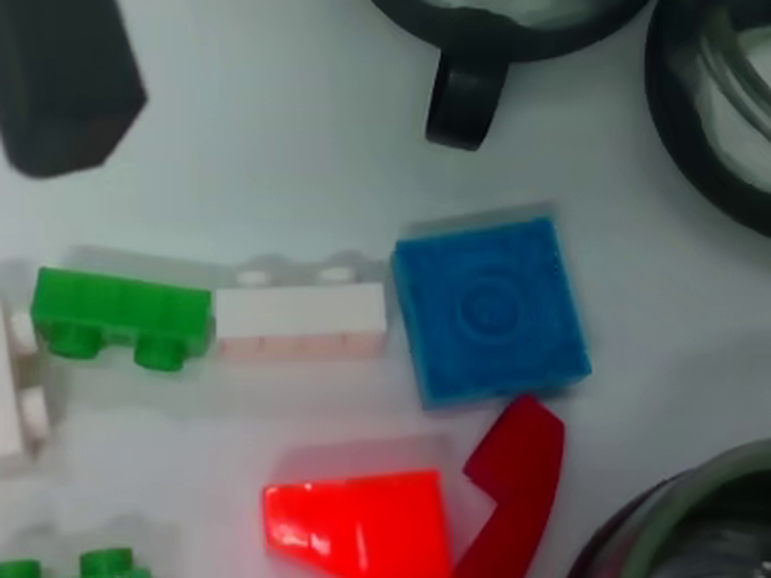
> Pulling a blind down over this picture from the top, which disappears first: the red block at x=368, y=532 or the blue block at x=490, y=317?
the blue block
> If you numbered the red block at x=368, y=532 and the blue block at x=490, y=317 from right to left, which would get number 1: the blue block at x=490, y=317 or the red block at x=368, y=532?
the blue block
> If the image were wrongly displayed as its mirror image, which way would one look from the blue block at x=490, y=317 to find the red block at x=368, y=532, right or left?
right
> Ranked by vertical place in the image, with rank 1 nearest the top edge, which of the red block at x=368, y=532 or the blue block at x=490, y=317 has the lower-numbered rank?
the blue block
